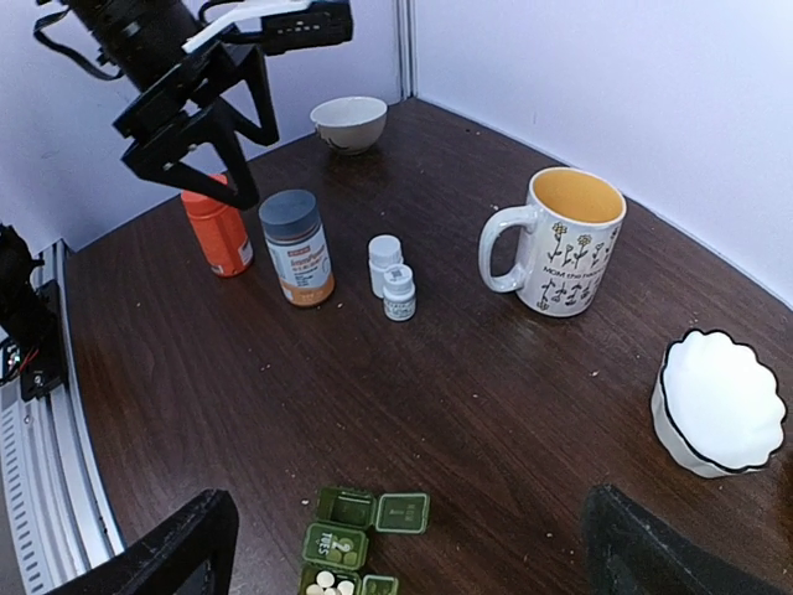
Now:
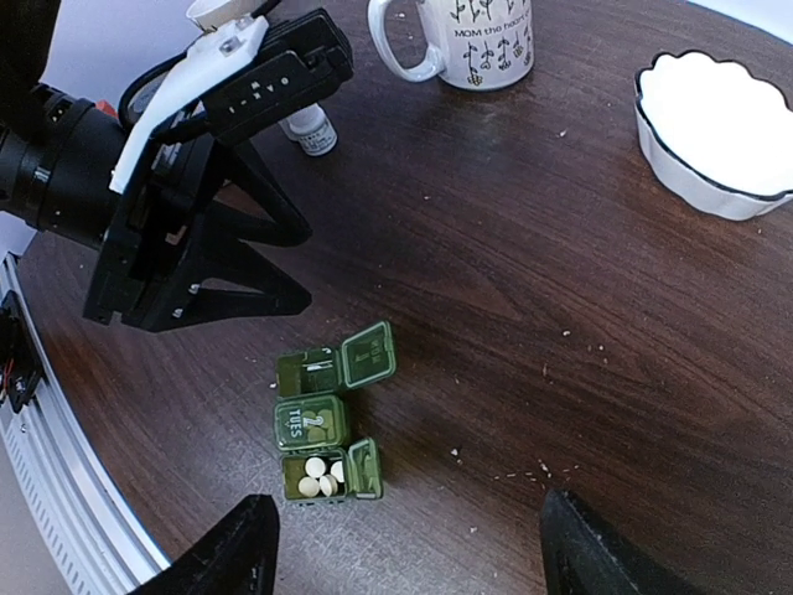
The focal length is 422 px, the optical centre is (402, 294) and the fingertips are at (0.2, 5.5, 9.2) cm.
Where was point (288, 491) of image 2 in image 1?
[299, 591]
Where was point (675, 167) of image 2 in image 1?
[670, 431]
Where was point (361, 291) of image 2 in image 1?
[401, 454]
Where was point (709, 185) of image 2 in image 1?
[690, 452]
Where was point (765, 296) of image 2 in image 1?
[706, 540]
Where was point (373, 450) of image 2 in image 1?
[395, 587]
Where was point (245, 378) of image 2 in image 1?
[281, 487]
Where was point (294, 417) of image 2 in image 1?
[325, 538]
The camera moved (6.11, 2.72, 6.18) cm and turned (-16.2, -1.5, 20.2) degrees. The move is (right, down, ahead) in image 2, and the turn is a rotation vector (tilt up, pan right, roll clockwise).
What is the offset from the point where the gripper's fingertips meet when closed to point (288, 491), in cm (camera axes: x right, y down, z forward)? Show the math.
In image 1: (299, 591)
Lens distortion: too large to triangulate
Estimated depth ≈ 21.0 cm
Right of the camera ≈ -6.3 cm
Down from the camera ≈ 10.9 cm
From the fingertips = (right, down, depth) - fingertips = (-6.3, 10.9, 21.0) - (0.2, 5.5, 9.2) = (-6.5, 5.4, 11.8) cm
Would closing now pinch that exact spot? no
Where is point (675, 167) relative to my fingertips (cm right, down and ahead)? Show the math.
In image 1: (670, 431)
Lens distortion: too large to triangulate
Estimated depth ≈ 20.8 cm
Right of the camera ≈ 16.4 cm
Down from the camera ≈ -7.6 cm
From the fingertips = (right, down, depth) - fingertips = (16.4, -7.6, 20.8) - (0.2, 5.5, 9.2) = (16.2, -13.1, 11.6) cm
Would closing now pinch that exact spot? no
